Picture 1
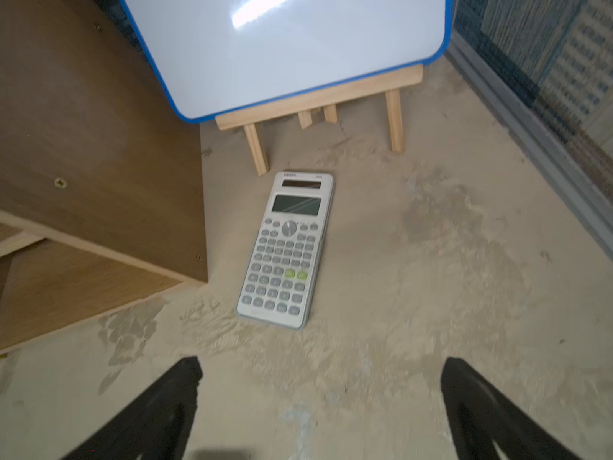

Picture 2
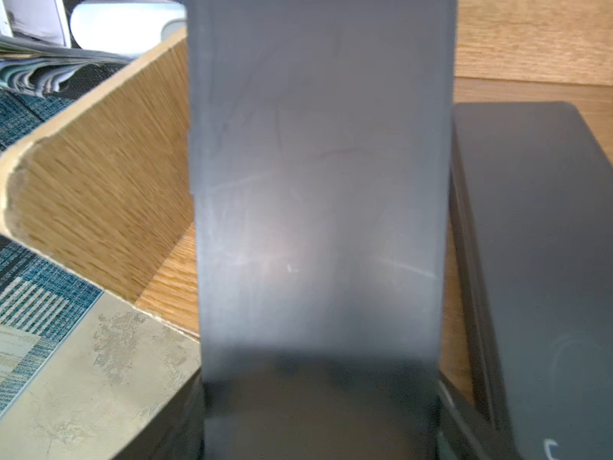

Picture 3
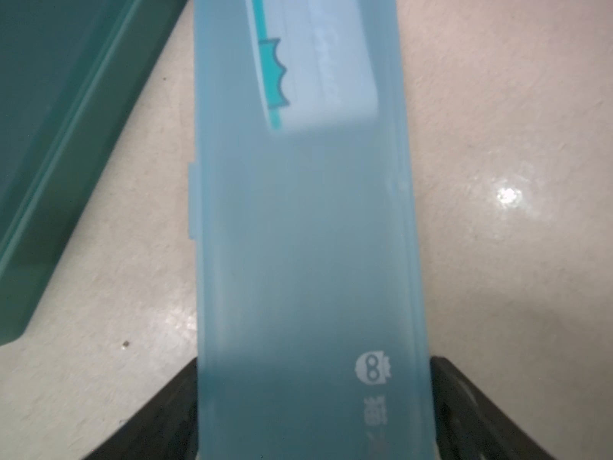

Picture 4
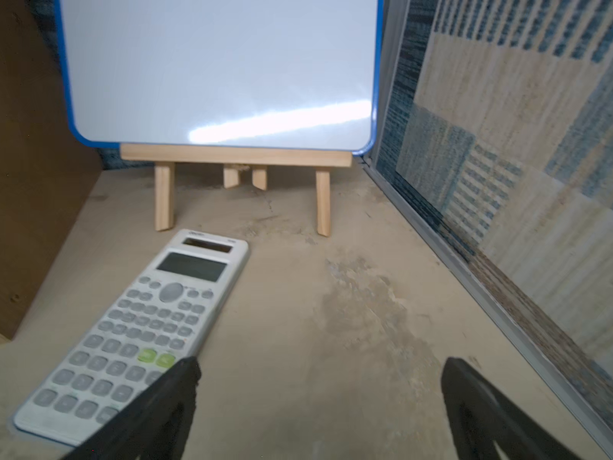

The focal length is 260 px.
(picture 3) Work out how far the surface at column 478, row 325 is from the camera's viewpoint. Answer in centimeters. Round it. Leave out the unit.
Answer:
10
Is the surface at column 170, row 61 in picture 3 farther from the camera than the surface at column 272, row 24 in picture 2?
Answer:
yes
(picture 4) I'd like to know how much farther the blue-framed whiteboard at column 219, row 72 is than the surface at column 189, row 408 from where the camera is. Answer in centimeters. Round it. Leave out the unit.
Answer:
16
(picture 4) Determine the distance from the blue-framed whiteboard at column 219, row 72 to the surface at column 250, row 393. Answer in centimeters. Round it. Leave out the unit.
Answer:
26
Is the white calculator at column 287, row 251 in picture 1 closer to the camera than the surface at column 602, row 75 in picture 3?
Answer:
no
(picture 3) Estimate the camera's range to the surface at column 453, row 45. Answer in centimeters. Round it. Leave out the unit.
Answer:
11
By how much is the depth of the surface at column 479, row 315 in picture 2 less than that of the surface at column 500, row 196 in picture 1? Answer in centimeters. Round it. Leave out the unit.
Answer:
17
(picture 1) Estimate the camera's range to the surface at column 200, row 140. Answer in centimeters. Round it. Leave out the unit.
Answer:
43
